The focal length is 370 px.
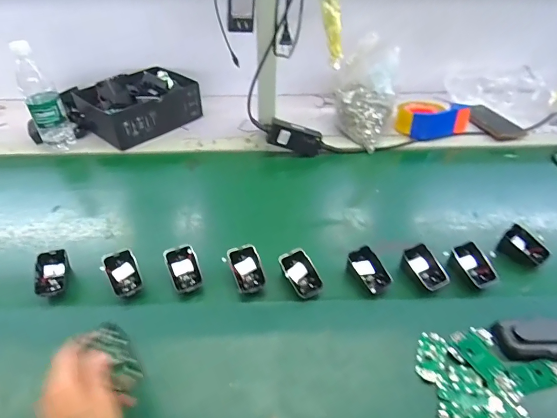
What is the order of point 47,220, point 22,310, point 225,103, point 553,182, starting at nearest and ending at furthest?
point 22,310
point 47,220
point 553,182
point 225,103

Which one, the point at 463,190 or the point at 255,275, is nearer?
the point at 255,275

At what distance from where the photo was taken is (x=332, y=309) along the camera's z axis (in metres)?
0.518

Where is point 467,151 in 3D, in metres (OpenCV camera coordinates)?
(0.425, -0.130, 0.865)

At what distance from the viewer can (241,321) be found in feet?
1.692

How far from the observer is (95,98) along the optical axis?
2.710 feet

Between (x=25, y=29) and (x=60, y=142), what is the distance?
384mm

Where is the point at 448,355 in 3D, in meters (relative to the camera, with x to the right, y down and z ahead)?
(0.216, 0.187, 0.488)

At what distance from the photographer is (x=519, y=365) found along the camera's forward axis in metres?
0.481

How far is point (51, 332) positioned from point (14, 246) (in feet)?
0.610

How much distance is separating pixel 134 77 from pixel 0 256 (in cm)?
54.8

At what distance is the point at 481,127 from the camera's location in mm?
955

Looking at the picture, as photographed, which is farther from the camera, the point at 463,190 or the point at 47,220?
the point at 463,190

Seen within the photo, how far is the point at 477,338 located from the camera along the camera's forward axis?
1.646 ft

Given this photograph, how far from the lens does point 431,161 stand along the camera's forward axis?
886mm

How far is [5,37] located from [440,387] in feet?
4.036

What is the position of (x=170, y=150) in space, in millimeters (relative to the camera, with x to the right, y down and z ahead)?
(-246, -133, 824)

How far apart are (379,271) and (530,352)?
0.204 meters

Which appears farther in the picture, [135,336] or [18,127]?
[18,127]

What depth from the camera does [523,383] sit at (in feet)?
1.541

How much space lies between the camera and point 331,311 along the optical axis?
0.517 meters

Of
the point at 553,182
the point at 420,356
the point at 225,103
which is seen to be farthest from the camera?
the point at 225,103

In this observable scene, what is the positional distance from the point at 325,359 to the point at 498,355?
219 millimetres
